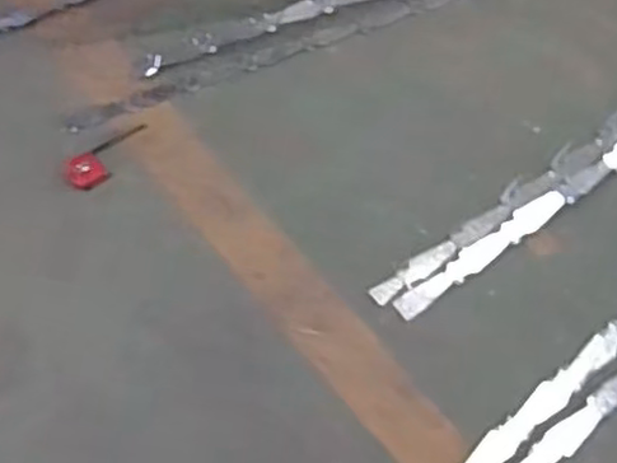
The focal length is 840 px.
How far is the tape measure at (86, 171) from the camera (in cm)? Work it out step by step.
Endpoints: (67, 183), (101, 160)
Physical span: about 7.6 cm
Apparent span = sqrt((101 - 67)^2 + (183 - 160)^2) = 41 px
Distance = focal length * physical span / apparent span = 840 * 7.6 / 41 = 155.7 cm
